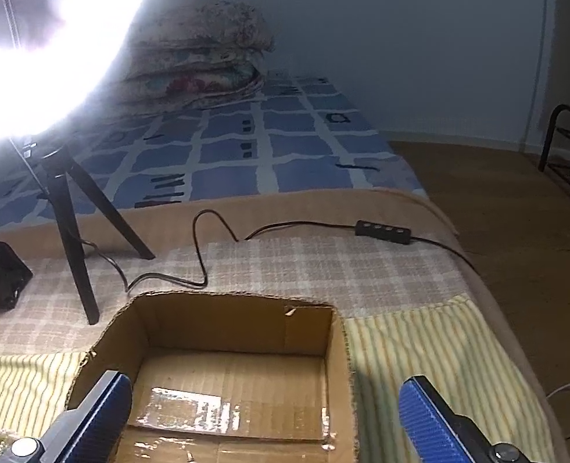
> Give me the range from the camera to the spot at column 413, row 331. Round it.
30 centimetres
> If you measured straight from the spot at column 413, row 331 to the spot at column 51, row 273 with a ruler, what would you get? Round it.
43 centimetres
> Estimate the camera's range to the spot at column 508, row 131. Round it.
163 centimetres
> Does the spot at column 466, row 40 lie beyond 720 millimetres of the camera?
Yes
